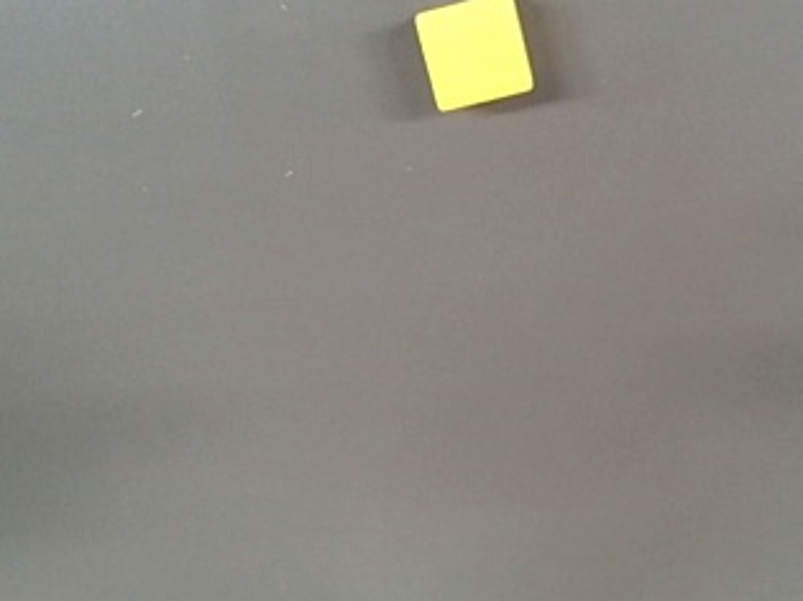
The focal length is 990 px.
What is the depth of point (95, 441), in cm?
61.0
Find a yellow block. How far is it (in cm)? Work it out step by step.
Pixel: (474, 47)
Opposite edges: (463, 4), (487, 100)
Size in the image = √((487 - 463)² + (100 - 4)²) = 99 px
True size ≈ 4.9 cm
Distance from the camera = focal length · true size / size in the image = 990 · 4.9 / 99 = 49.0 cm
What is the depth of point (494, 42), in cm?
49.0
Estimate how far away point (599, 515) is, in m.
0.616
